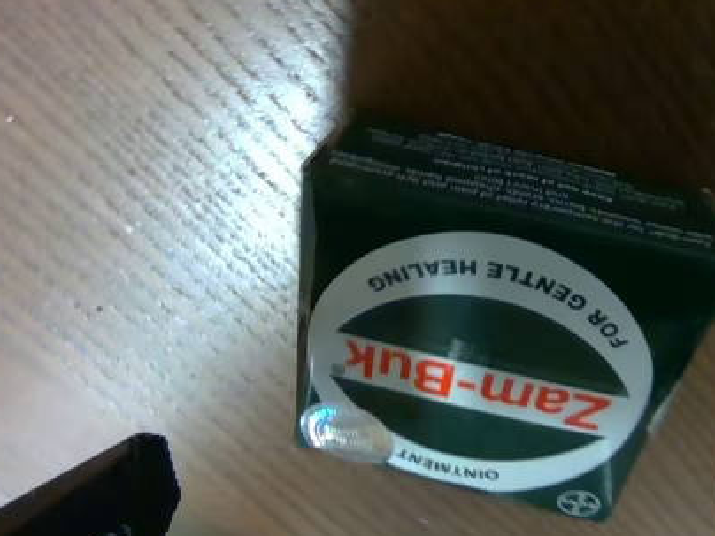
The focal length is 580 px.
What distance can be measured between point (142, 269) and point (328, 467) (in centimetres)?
7.0

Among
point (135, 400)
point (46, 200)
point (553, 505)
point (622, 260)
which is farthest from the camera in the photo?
point (135, 400)

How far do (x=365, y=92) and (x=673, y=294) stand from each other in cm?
5.9

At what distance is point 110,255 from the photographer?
5.25 inches

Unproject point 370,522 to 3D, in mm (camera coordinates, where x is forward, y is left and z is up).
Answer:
(165, -4, -72)

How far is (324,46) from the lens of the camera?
0.10m

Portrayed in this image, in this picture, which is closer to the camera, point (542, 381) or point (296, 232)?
point (542, 381)

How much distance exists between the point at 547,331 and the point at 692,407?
2.36 inches

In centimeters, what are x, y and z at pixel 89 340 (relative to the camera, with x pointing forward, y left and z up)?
(15.0, 6.5, -1.8)

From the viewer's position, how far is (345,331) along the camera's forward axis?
0.302 ft

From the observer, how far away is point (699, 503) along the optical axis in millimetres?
131

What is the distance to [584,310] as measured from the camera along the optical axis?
0.258 ft

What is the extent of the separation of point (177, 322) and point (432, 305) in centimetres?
7.6

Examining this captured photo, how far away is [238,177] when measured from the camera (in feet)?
0.38

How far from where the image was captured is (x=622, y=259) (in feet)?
0.24

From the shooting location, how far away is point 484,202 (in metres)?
0.08

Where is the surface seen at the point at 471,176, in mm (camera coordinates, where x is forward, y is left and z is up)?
(82, -17, 13)

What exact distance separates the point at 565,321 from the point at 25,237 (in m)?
0.12

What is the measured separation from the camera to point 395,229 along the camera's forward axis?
80 mm

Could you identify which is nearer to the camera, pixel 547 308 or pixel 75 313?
pixel 547 308

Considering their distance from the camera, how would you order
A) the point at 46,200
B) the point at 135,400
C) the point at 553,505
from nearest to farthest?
1. the point at 553,505
2. the point at 46,200
3. the point at 135,400
